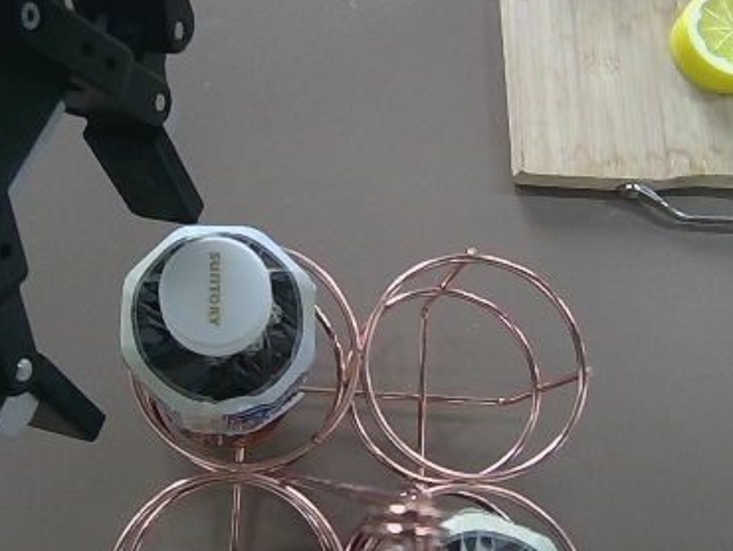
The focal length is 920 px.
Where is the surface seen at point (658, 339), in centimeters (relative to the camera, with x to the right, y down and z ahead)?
(15.7, 3.5, 50.7)

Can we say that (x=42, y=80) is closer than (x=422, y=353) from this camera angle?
Yes

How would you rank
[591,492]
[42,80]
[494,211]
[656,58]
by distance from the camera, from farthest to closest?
[656,58] > [494,211] > [591,492] > [42,80]

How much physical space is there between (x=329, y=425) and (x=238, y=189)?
138mm

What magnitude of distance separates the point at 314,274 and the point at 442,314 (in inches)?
2.80

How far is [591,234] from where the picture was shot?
0.520m

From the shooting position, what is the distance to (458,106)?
53.1 cm

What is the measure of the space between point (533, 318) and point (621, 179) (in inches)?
3.65

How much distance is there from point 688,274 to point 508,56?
0.158m

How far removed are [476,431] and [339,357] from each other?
80 mm

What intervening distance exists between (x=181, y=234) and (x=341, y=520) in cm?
21.5

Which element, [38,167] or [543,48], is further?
[543,48]

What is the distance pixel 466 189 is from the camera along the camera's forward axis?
0.515 metres

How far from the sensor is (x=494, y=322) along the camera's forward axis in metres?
0.494

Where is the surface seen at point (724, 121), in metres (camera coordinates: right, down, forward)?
(0.203, -0.088, 0.540)

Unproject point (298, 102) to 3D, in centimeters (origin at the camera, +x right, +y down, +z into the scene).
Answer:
(-3.8, -9.7, 51.4)

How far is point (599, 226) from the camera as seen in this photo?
52.2cm

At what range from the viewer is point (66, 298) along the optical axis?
1.504 feet

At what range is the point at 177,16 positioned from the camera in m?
0.227

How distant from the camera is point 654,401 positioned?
19.52 inches

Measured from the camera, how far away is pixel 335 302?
1.581 ft

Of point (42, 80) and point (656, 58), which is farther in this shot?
point (656, 58)

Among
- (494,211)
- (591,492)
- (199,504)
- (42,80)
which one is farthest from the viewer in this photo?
(494,211)
